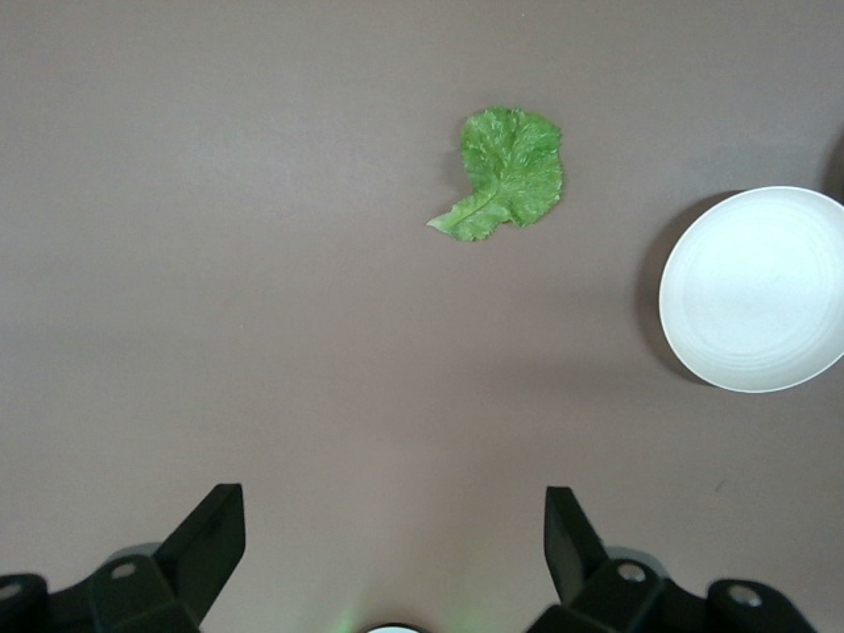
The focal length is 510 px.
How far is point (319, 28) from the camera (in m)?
0.550
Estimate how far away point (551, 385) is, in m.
0.616
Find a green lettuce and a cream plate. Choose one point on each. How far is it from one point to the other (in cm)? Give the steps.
Green lettuce: at (508, 145), depth: about 55.9 cm
Cream plate: at (752, 289), depth: about 56.6 cm
Gap in the image plane: about 31.6 cm
Depth gap = 56.6 - 55.9 = 0.7 cm
Distance = sqrt(gap in the image plane^2 + depth gap^2) = sqrt(31.6^2 + 0.7^2) = 31.6 cm
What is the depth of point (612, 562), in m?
0.109
